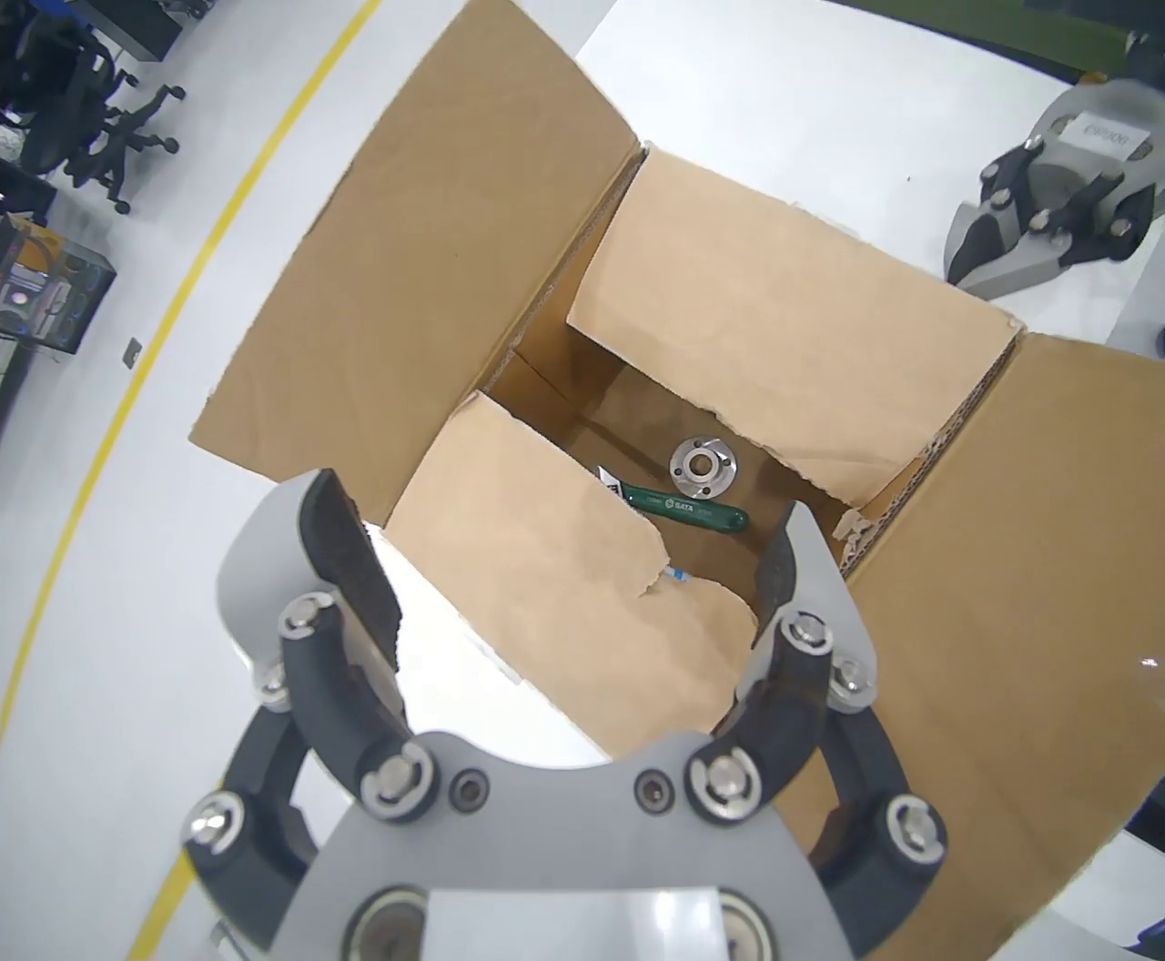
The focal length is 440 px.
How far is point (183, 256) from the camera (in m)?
1.71
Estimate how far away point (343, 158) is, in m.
1.48
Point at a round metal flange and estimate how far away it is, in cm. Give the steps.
Location: (702, 465)
Edge pixels: (670, 467), (736, 467)
Size in the image = 736 - 670 = 66 px
Physical size ≈ 5.6 cm
Distance = focal length × physical size / size in the image = 440 × 5.6 / 66 = 37.3 cm
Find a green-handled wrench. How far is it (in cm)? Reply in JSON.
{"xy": [710, 515], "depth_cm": 36.5}
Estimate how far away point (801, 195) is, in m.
0.39
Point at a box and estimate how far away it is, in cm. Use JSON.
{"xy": [552, 298], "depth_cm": 28.8}
